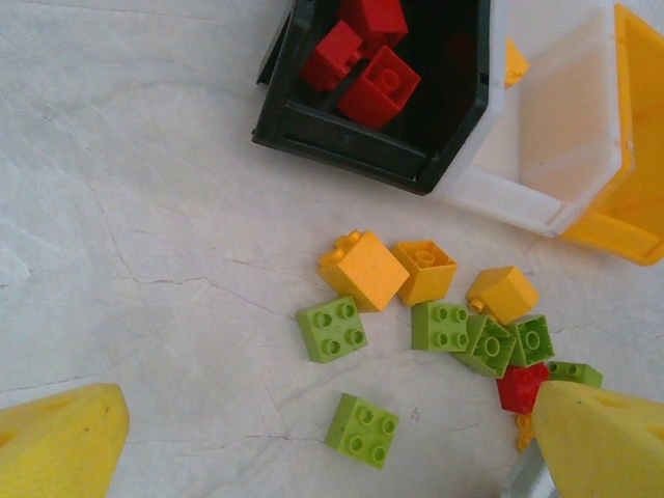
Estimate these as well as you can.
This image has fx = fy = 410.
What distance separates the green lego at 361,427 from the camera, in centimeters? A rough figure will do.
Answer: Maybe 23 cm.
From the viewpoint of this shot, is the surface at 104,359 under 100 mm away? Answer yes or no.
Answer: no
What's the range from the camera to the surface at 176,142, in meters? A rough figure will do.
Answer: 0.24 m or so.
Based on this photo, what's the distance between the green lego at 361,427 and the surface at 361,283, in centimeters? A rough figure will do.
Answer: That's roughly 8 cm.
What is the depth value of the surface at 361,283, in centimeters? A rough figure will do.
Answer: Close to 23 cm.
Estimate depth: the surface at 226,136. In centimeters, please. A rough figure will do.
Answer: Depth: 25 cm.
